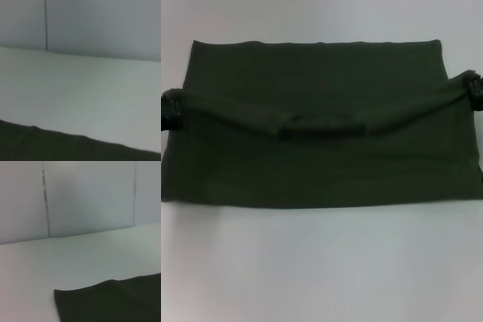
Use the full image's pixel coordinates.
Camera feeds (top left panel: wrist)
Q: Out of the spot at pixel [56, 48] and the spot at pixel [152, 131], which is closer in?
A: the spot at pixel [152, 131]
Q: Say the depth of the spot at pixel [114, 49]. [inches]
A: about 35.8 inches
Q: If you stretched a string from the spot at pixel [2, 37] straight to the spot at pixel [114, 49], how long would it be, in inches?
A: about 15.1 inches
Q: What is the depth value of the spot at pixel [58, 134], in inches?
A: about 20.0 inches
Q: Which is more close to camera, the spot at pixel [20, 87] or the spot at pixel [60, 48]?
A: the spot at pixel [20, 87]
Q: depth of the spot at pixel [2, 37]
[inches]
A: about 40.9 inches
